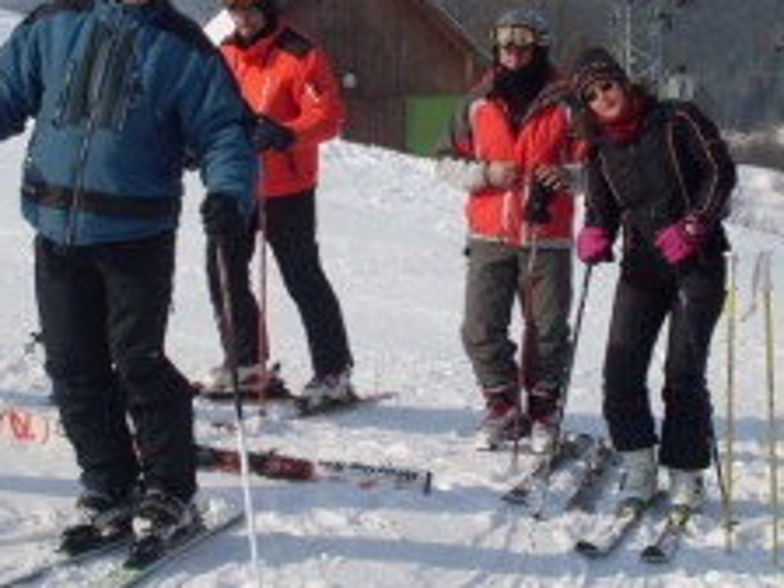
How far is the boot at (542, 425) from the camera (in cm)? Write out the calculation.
Opposite edges: (543, 390), (541, 453)
Physical span ≈ 25.4 cm
Apparent span = √((543 - 541)² + (453 - 390)²) = 63 px
Focal length ≈ 1840 px
Distance from the camera = focal length × physical span / apparent span = 1840 × 25.4 / 63 = 741.8 cm
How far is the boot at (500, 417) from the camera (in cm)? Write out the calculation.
Opposite edges: (500, 392), (500, 450)
Physical span ≈ 23.3 cm
Apparent span = 450 - 392 = 58 px
Distance from the camera = focal length × physical span / apparent span = 1840 × 23.3 / 58 = 739.2 cm
